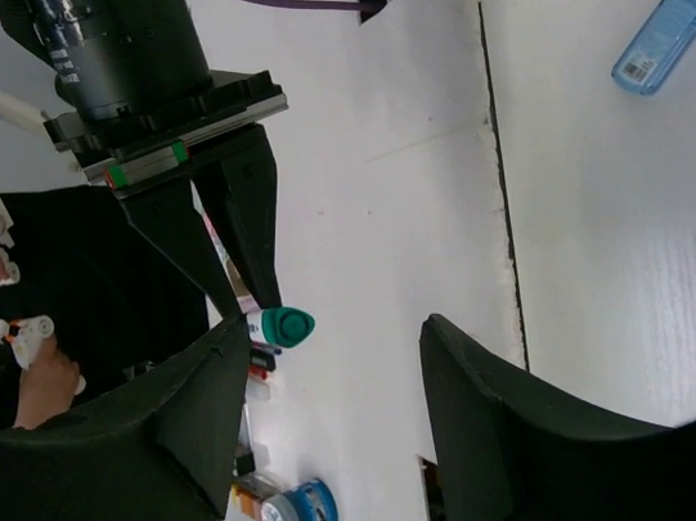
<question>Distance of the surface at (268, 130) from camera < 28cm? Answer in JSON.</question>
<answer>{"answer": false}</answer>
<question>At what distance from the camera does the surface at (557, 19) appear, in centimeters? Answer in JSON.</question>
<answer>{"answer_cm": 32.0}</answer>
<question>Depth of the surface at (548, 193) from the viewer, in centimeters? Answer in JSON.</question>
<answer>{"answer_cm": 34.1}</answer>
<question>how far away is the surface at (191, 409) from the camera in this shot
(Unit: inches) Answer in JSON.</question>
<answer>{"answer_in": 3.6}</answer>
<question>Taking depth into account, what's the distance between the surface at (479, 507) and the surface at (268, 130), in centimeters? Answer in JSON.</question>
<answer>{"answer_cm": 57.7}</answer>
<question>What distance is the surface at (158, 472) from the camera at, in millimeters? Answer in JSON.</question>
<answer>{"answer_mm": 75}</answer>
